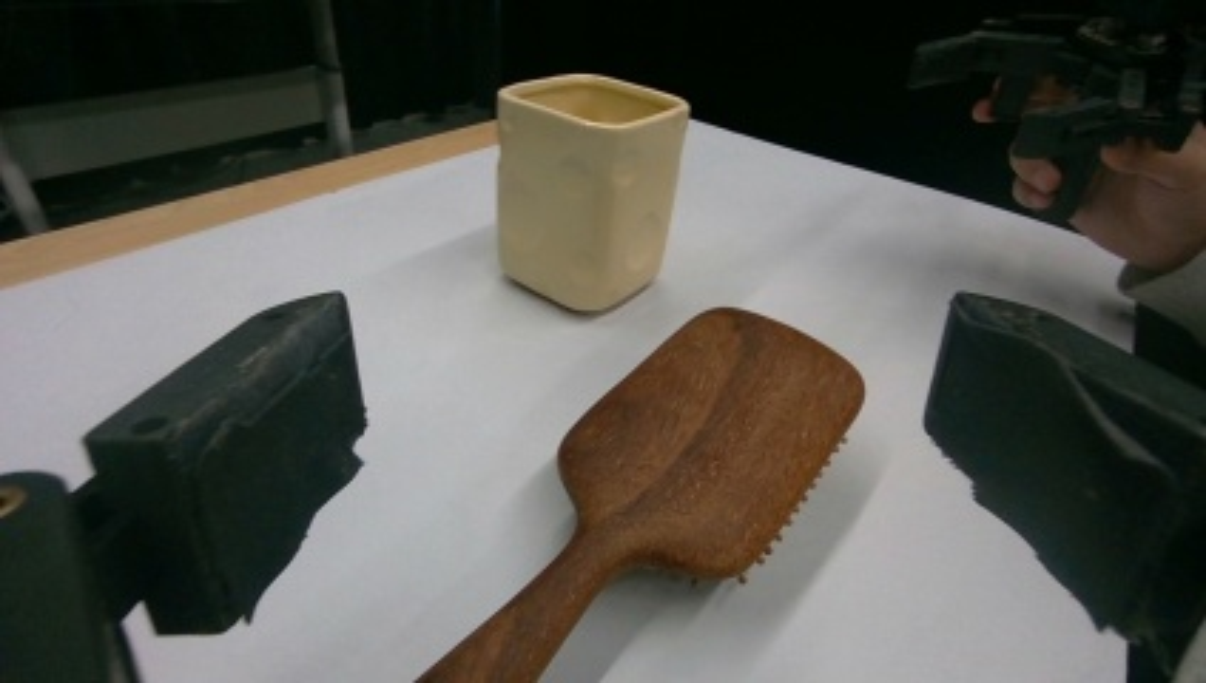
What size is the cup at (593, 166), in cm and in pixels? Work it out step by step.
True size ≈ 13.9 cm
Opposite edges: (593, 75), (593, 311)
Size in pixels = 311 - 75 = 236 px
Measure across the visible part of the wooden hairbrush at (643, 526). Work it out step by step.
True size ≈ 6.4 cm
Opposite edges: (557, 469), (718, 576)
Size in pixels = √((718 - 557)² + (576 - 469)²) = 193 px
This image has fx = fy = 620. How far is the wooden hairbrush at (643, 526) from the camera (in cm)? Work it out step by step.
Depth = focal length × true size / size in pixels = 620 × 6.4 / 193 = 20.6 cm
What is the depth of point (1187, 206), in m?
0.337
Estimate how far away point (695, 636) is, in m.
0.204
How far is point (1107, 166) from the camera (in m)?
0.358
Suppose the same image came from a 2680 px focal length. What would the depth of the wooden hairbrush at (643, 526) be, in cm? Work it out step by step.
Depth = focal length × true size / size in pixels = 2680 × 6.4 / 193 = 88.9 cm
